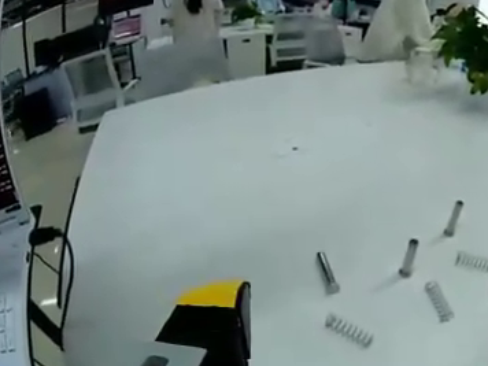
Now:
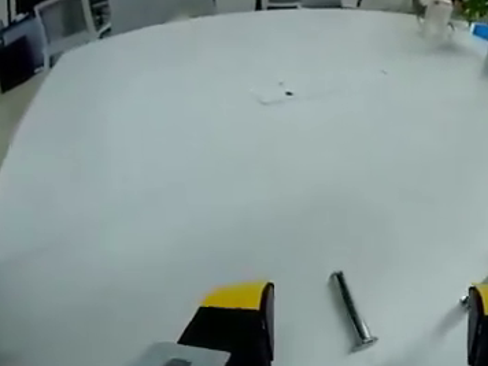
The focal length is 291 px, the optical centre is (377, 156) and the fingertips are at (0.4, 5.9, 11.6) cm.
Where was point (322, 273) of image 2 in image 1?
[311, 258]
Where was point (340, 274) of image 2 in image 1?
[321, 253]
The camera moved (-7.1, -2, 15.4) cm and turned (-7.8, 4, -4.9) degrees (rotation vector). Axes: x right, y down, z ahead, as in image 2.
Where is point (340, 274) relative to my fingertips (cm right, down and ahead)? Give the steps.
Same point in image 1: (321, 253)
Lens distortion: small
Corrected for the turn = (321, 253) rotated by (7.8, -4, 4.9) degrees = (296, 206)
Parallax in y = 206 - 274 = -68 px
Pixels from centre = 206 - 156 = 50 px
Depth = (focal length * move down - pixels from centre * move ahead) / parallax = (291 * (-2) - 50 * 15.4) / (-68) = (-582 - 770) / (-68) = -1352 / (-68) = 19.9 cm
Right of the camera ≈ -2.7 cm
Down from the camera ≈ 8.7 cm
From the fingertips = (right, down, depth) - fingertips = (-2.7, 8.7, 19.9) - (0.4, 5.9, 11.6) = (-3.1, 2.8, 8.3) cm
Between the fingers? no
